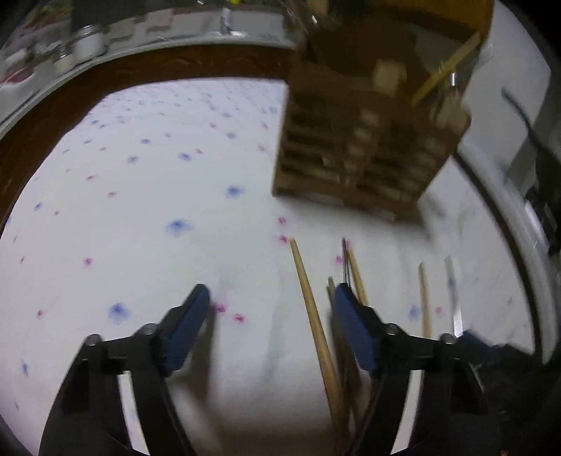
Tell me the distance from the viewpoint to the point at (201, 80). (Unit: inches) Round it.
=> That's 14 inches.
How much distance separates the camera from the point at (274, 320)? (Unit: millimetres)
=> I'd estimate 130 millimetres.
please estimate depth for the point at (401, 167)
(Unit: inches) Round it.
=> About 6 inches from the camera.
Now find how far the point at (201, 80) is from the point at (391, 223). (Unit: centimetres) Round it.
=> Roughly 45 centimetres.
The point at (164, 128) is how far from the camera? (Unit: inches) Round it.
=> Close to 9 inches.
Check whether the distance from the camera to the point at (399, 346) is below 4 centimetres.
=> no
